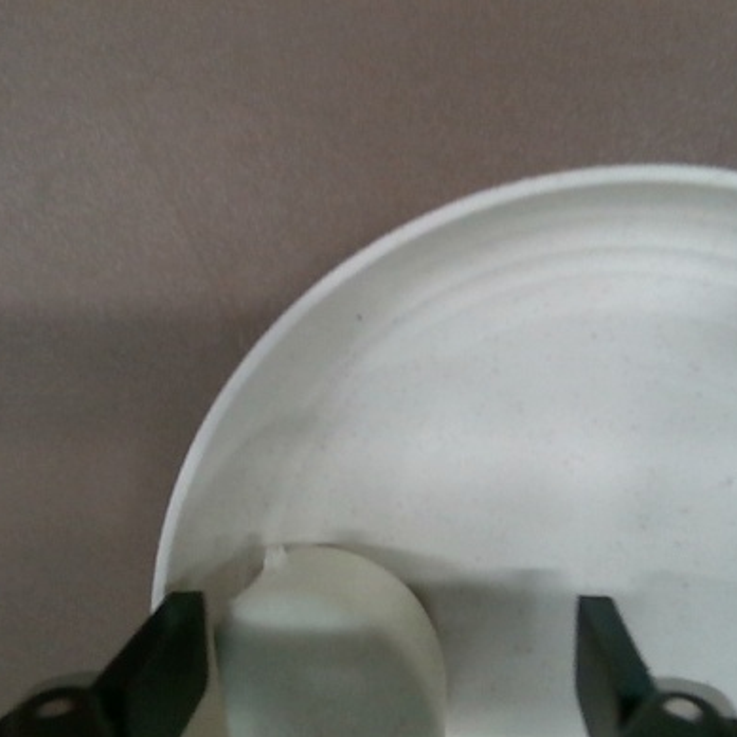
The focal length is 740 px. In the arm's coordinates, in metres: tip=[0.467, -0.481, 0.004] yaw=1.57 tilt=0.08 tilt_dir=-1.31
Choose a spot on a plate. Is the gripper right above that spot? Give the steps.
Plate: pixel (677, 398)
Going straight down, the gripper lands at: (389, 647)
Offset right in the picture ≈ 0.063 m
Offset up in the picture ≈ 0.055 m
Picture right, in the arm's axes = (cos(yaw), sin(yaw)) = (cos(1.57), sin(1.57)) = (0.001, 1.000)
Picture up, in the arm's axes = (-sin(yaw), cos(yaw)) = (-1.000, 0.001)
Move = offset right × picture right + offset up × picture up = 0.063 × (0.001, 1.000) + 0.055 × (-1.000, 0.001) = (-0.055, 0.063) m
Goal = tip + move = (0.467, -0.481) + (-0.055, 0.063) = (0.412, -0.418) m
Length of the move = √((-0.055)² + 0.063²) = 0.084 m
Lined up (within 0.02 m)? 0.084 ≥ 0.02, so no
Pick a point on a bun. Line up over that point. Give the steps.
Bun: pixel (326, 684)
Going straight down, the gripper lands at: (389, 647)
Offset right in the picture ≈ -0.009 m
Offset up in the picture ≈ 0.004 m
Picture right, in the arm's axes = (cos(yaw), sin(yaw)) = (cos(1.57), sin(1.57)) = (0.001, 1.000)
Picture up, in the arm's axes = (-sin(yaw), cos(yaw)) = (-1.000, 0.001)
Move = offset right × picture right + offset up × picture up = -0.009 × (0.001, 1.000) + 0.004 × (-1.000, 0.001) = (-0.004, -0.009) m
Goal = tip + move = (0.467, -0.481) + (-0.004, -0.009) = (0.463, -0.490) m
Length of the move = √((-0.004)² + (-0.009)²) = 0.010 m
Lined up to begin with (within 0.02 m)? 0.010 < 0.02, so yes
